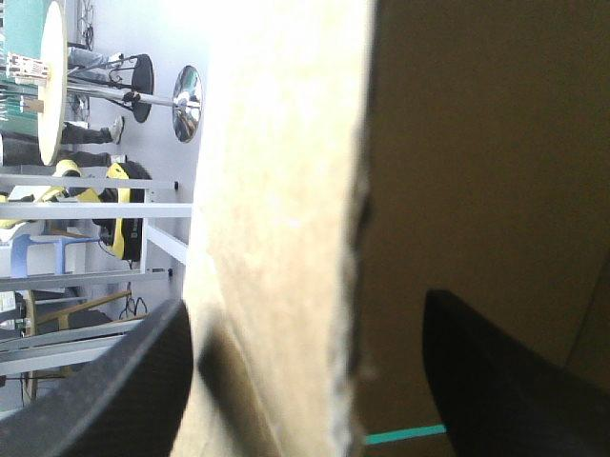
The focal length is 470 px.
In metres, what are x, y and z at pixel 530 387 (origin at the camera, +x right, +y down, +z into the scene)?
(0.036, 0.029, 0.075)

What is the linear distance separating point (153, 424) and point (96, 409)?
0.027 meters

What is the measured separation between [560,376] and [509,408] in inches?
0.44

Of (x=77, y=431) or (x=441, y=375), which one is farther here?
(x=441, y=375)

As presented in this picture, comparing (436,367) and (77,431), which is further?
(436,367)

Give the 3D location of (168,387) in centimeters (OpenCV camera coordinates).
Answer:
(-2.9, 3.9, 10.2)

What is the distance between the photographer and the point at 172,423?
0.106 meters

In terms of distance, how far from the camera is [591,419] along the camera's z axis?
0.065m

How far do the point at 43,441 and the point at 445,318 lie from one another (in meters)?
0.076

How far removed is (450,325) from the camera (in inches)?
3.92

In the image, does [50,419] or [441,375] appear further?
[441,375]

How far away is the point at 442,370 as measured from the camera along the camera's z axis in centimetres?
10.5

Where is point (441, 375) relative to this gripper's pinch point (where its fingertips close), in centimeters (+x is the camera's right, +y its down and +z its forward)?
(3.0, 0.7, -1.4)

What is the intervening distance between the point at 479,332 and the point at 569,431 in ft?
0.105

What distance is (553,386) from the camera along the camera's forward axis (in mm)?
76

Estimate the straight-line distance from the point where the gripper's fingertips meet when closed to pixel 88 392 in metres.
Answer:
0.057

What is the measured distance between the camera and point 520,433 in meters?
0.071

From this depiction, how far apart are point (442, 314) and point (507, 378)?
26 millimetres

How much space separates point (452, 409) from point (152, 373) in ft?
0.205

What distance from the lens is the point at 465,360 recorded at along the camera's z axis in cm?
9.3

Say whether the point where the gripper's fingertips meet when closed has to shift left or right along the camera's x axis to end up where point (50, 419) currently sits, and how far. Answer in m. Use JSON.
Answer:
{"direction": "left", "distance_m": 0.037}

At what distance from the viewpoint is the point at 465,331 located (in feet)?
0.309

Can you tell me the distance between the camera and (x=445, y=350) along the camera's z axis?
103mm

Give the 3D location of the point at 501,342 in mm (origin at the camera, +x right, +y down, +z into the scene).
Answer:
(38, 26, 90)
